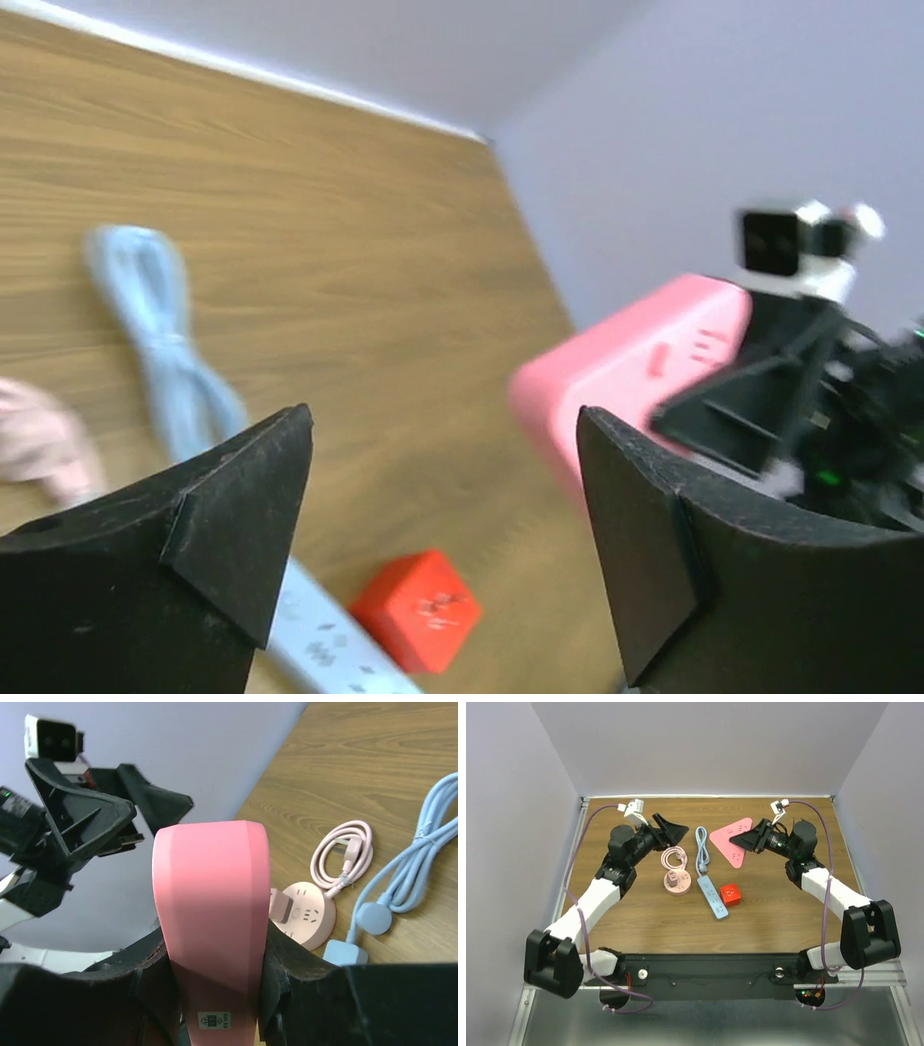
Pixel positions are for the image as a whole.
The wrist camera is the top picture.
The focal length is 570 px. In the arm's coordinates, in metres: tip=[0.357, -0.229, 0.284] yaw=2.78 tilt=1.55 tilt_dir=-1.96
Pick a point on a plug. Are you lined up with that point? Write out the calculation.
Plug: pixel (419, 609)
Spot straight below the gripper: (109, 603)
Error right in the image ≈ 0.173 m
Error up in the image ≈ 0.014 m
Image right, in the arm's axes = (cos(yaw), sin(yaw)) = (cos(2.78), sin(2.78)) = (-0.935, 0.354)
Image up, in the arm's axes = (-sin(yaw), cos(yaw)) = (-0.354, -0.935)
Move = error right × image right + error up × image up = 0.173 × (-0.935, 0.354) + 0.014 × (-0.354, -0.935) = (-0.167, 0.048) m
Target = tip + move = (0.357, -0.229) + (-0.167, 0.048) = (0.190, -0.181) m
Distance to move = √((-0.167)² + 0.048²) = 0.174 m
Lined up (within 0.02 m)? 0.174 ≥ 0.02, so no
